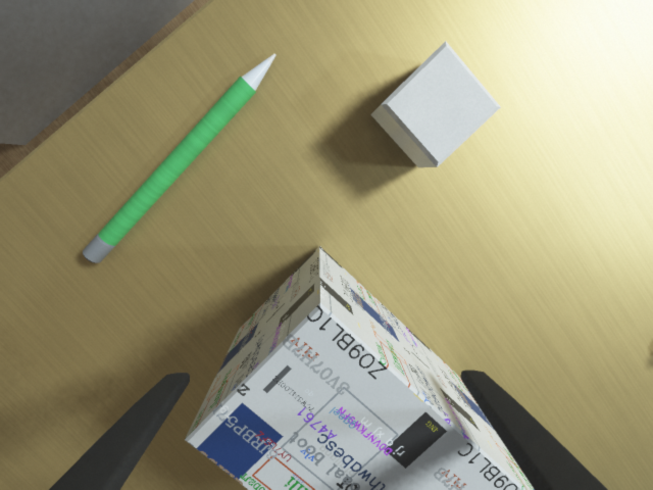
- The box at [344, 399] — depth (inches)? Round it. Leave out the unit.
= 4
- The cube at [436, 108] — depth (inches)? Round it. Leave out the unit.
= 6
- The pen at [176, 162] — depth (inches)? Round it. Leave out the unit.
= 6
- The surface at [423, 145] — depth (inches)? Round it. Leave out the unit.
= 6
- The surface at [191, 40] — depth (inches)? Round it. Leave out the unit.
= 6
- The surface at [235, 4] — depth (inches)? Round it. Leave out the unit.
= 6
